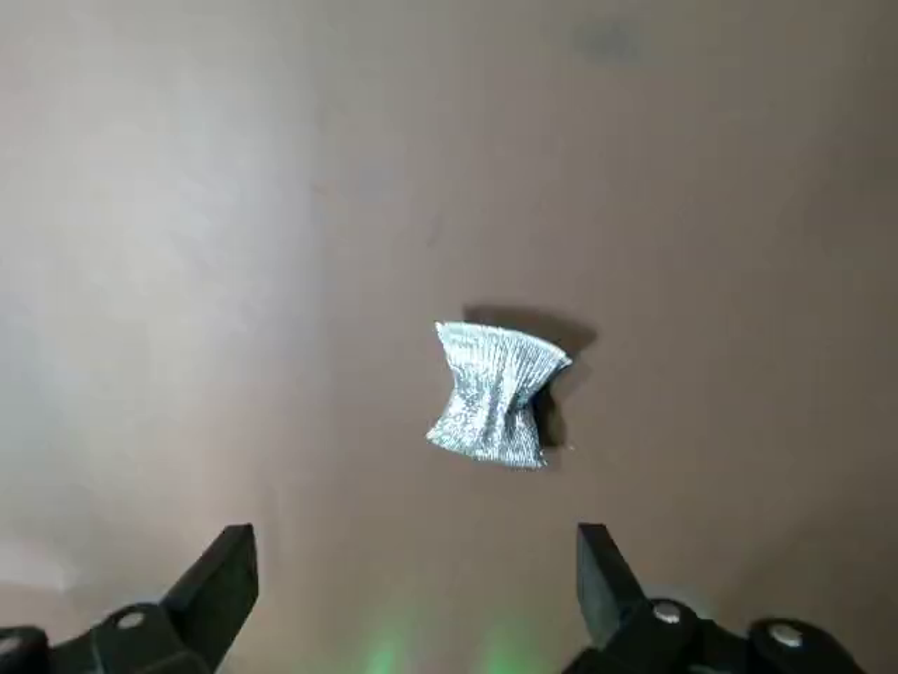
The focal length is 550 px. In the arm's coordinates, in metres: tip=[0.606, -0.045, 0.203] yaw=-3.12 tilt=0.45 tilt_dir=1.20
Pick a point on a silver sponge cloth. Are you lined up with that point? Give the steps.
Silver sponge cloth: at (494, 395)
Going straight down, the gripper lands at: (496, 262)
Offset right in the picture: about 0.003 m
Offset up in the picture: about -0.084 m
Picture right, in the arm's axes = (cos(yaw), sin(yaw)) = (cos(-3.12), sin(-3.12)) = (-1.000, -0.022)
Picture up, in the arm's axes = (-sin(yaw), cos(yaw)) = (0.022, -1.000)
Move = offset right * picture right + offset up * picture up = 0.003 * (-1.000, -0.022) + (-0.084) * (0.022, -1.000) = (-0.005, 0.084) m
New position = tip + move = (0.606, -0.045) + (-0.005, 0.084) = (0.601, 0.039) m
Distance to move = sqrt((-0.005)^2 + 0.084^2) = 0.084 m
Lined up (within 0.02 m)? 0.084 >= 0.02, so no
